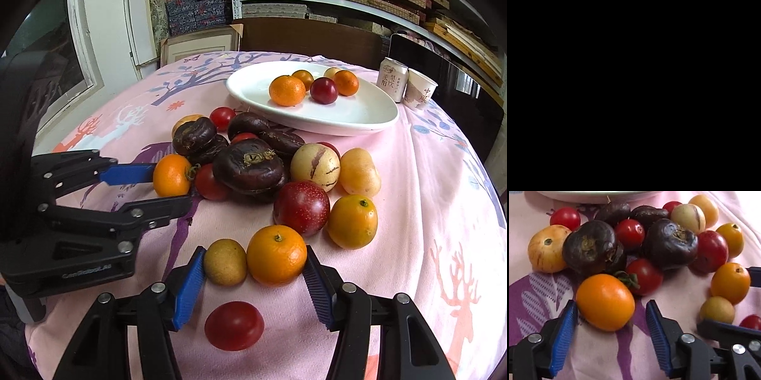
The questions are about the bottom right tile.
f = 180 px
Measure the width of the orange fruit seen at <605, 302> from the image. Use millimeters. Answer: 40 mm.
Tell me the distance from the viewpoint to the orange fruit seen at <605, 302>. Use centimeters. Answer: 10.6 cm.
